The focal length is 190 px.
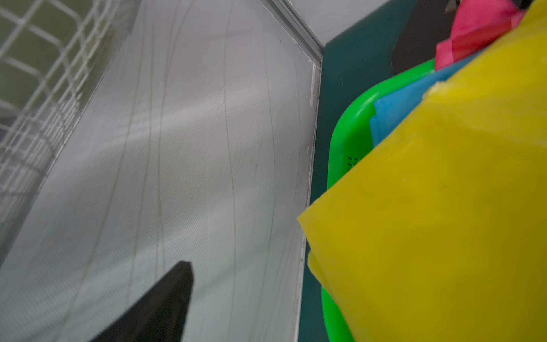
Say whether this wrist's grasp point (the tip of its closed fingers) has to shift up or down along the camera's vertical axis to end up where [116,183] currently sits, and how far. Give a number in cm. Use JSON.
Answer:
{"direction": "up", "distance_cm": 3.2}

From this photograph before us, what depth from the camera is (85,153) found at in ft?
0.65

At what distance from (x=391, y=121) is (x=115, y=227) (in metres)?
0.31

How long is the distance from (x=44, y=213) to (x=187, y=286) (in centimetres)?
19.2

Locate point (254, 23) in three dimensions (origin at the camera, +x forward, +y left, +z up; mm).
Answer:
(396, 34, 277)

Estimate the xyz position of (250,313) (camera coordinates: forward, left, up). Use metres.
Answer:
(0.305, 0.034, -0.220)

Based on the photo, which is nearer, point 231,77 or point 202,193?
point 202,193

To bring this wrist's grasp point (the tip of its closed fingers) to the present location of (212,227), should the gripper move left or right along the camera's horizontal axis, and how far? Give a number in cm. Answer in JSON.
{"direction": "left", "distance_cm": 8.7}

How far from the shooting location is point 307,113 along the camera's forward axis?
1.552ft

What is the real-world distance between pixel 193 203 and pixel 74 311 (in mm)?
144

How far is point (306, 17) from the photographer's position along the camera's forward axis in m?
0.44

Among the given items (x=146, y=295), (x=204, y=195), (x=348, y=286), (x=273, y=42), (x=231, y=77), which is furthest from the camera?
(x=273, y=42)

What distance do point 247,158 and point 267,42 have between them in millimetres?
254

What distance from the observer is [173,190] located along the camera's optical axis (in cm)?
25.5

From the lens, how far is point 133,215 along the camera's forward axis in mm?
223

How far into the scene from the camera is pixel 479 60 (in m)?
0.14

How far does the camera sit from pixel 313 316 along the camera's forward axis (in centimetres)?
31.0

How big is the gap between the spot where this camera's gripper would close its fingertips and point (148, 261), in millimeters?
205

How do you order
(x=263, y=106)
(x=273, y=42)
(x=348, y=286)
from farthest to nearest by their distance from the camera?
(x=273, y=42), (x=263, y=106), (x=348, y=286)

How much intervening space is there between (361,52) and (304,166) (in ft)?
0.79

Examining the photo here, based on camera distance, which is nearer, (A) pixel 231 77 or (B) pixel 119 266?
(B) pixel 119 266

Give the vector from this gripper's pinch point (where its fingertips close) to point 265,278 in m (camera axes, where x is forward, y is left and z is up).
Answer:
(0.236, 0.009, -0.130)

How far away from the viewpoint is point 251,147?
0.35 meters

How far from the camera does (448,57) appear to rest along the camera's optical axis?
0.546 ft

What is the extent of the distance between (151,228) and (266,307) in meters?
0.22

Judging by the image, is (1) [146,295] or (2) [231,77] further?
(2) [231,77]

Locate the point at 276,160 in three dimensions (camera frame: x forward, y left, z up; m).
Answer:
(0.385, -0.010, 0.012)
